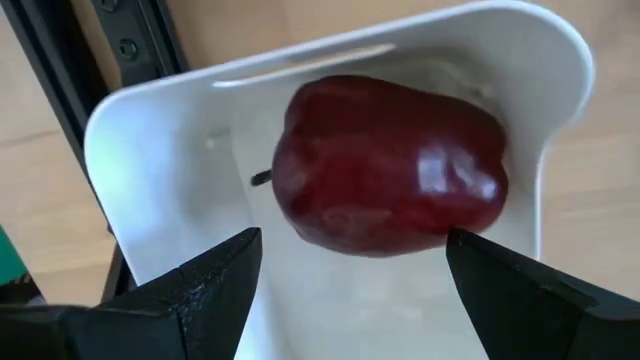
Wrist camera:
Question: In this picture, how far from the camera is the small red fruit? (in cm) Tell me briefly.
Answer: Around 9.3 centimeters.

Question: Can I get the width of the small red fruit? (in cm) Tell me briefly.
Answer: Around 7.3 centimeters, I'd say.

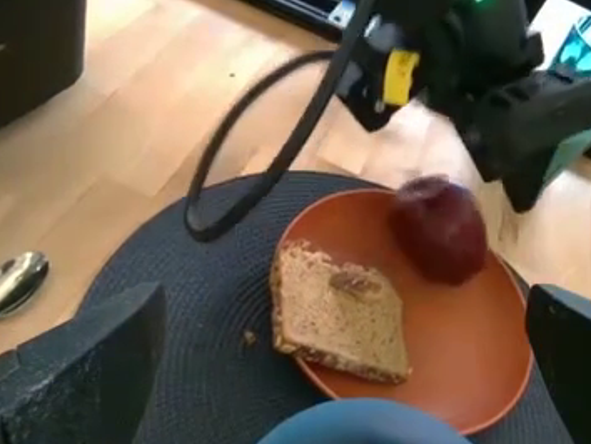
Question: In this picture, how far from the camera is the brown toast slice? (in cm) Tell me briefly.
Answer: Around 36.7 centimeters.

